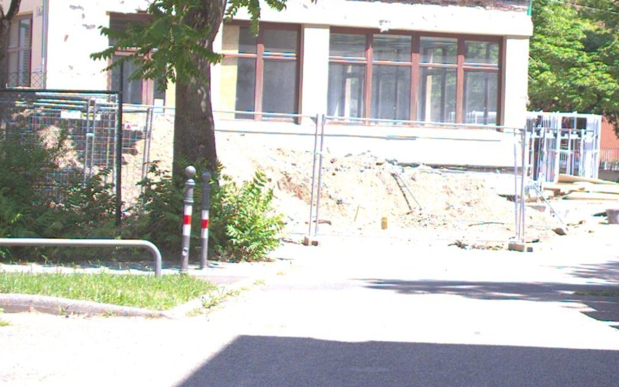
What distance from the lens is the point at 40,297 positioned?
51.5 feet

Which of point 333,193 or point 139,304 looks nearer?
point 139,304

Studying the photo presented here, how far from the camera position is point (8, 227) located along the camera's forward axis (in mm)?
22196

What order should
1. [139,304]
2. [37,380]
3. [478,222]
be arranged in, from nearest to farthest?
[37,380] < [139,304] < [478,222]

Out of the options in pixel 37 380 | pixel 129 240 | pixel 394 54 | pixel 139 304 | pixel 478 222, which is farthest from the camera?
pixel 394 54

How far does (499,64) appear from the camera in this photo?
5439cm

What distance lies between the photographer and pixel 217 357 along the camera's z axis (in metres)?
13.1

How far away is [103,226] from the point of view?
2292cm

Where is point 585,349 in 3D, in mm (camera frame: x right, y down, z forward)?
(1932, 1085, 14298)

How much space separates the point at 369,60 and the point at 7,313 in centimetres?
3782

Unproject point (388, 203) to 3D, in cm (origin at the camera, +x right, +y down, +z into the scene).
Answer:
(153, 20, 3995)

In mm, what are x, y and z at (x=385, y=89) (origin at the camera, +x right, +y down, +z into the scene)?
(1957, -2683, 53104)

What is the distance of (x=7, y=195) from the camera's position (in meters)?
22.5

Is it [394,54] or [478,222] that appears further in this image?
[394,54]

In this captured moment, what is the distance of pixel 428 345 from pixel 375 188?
89.7ft

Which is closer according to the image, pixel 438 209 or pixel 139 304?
pixel 139 304

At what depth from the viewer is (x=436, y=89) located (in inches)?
2114

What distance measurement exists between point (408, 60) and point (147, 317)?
38.3 metres

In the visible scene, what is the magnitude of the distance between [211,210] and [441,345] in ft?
19.3

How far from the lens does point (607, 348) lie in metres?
14.5

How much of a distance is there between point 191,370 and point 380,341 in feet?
7.27

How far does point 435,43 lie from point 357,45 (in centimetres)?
698

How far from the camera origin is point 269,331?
14949mm
